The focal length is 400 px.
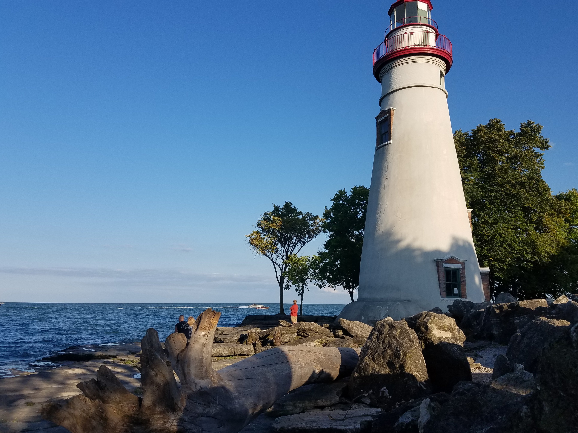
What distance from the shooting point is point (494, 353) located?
11.2 metres

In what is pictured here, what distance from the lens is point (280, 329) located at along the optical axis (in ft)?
48.5

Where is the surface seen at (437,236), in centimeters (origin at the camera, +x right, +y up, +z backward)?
(654, -87, -1769)

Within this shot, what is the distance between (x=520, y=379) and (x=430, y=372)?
2.82 m

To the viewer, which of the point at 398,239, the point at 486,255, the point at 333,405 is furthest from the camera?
the point at 486,255

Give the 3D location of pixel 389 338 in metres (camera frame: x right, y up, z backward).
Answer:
(1.74, -2.11, -6.93)

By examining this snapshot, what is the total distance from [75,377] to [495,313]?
12751 millimetres

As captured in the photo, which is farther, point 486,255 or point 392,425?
point 486,255

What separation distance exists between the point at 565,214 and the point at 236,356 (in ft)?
89.3

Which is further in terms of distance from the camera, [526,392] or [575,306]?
[575,306]

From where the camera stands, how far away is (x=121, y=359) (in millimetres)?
15044

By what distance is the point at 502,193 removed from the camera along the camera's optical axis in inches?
1020

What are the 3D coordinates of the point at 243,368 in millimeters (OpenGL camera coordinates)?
(-623, -2112, -5601)

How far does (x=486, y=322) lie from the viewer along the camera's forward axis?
43.9ft

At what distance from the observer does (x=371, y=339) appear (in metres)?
7.25

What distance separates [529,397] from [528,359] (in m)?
3.69

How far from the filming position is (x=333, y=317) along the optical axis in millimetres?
28556

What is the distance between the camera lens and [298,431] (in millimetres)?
5114

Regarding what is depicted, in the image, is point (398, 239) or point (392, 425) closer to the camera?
point (392, 425)

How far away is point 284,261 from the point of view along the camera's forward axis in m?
37.6

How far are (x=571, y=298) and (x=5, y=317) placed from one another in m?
68.8

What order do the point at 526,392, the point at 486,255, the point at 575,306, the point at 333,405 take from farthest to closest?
the point at 486,255, the point at 575,306, the point at 333,405, the point at 526,392

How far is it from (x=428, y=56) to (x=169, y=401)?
19.2m
